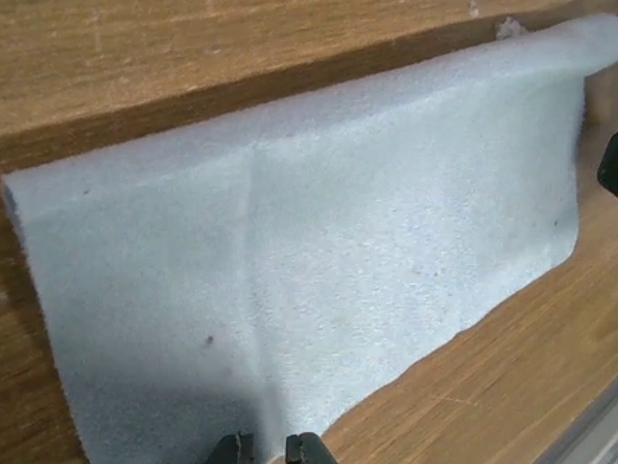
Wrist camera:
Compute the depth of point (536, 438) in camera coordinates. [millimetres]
Close to 185 millimetres.
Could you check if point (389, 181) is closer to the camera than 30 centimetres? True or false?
True.
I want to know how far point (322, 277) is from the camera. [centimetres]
Point (322, 277) sits about 9.8 centimetres away.
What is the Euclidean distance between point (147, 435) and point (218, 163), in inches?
It comes to 1.7 inches.
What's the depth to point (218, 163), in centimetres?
I'd say 7.7 centimetres.
